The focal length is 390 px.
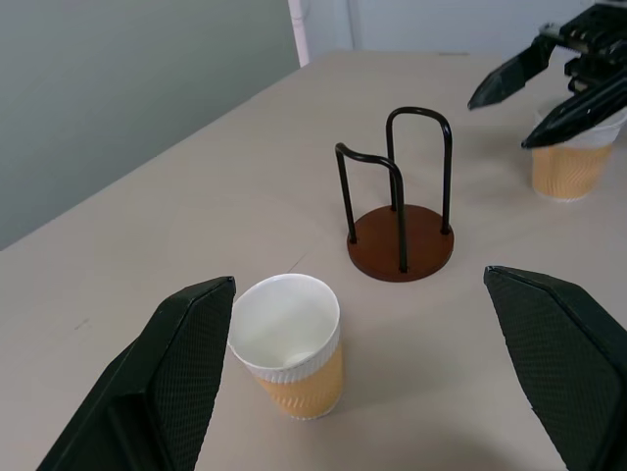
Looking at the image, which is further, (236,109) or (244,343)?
(236,109)

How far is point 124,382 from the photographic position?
0.06 metres

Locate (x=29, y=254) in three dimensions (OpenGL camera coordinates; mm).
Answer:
(-373, -23, -500)

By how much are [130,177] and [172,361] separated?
617mm

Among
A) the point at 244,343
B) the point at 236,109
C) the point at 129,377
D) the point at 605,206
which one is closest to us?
the point at 129,377

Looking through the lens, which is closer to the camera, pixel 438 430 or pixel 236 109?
pixel 438 430

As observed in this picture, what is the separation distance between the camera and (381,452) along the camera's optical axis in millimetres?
250

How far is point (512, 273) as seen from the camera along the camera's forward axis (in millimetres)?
91

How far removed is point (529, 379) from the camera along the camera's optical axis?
8.4 centimetres

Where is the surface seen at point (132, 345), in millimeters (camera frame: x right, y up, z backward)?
(-32, -19, -68)

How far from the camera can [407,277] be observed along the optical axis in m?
0.34

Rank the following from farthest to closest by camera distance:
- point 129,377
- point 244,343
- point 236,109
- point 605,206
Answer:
point 236,109 > point 605,206 > point 244,343 > point 129,377

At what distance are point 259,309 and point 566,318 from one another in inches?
8.21

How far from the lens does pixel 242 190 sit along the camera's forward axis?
0.50 meters

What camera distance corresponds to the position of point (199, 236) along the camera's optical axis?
449 mm

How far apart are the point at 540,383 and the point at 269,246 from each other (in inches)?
13.70

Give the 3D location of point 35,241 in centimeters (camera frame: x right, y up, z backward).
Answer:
(-38.0, -0.6, -52.1)

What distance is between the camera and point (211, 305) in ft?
0.28

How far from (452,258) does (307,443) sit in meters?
0.20

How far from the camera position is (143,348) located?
0.07 m

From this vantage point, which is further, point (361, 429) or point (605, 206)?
point (605, 206)

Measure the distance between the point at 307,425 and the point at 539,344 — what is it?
0.23 m

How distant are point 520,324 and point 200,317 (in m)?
0.07
